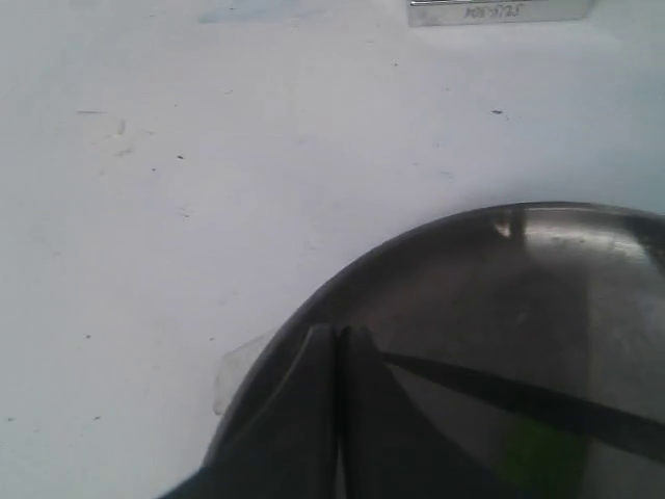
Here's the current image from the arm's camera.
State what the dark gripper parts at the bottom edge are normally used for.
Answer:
Grasping and holding objects
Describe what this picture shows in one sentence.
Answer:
A dark, round, shallow metal pan or dish with a green item inside sits on a pale, speckled surface, with dark gripper parts at the bottom and part of a silvery metal object at the top.
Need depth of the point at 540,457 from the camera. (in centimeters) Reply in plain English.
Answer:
It's 18cm away.
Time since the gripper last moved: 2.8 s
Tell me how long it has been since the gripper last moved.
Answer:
It has been 2.8 s since the gripper last moved.
